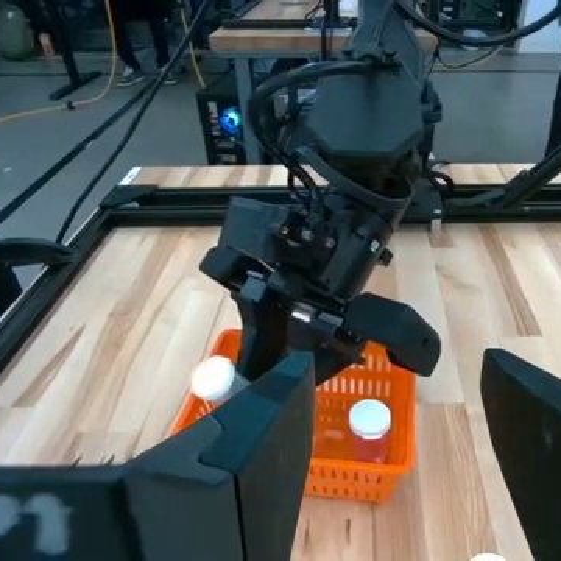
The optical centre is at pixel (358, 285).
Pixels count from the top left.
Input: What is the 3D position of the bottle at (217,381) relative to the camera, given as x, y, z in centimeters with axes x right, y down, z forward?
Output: (-8.3, 5.7, 30.0)
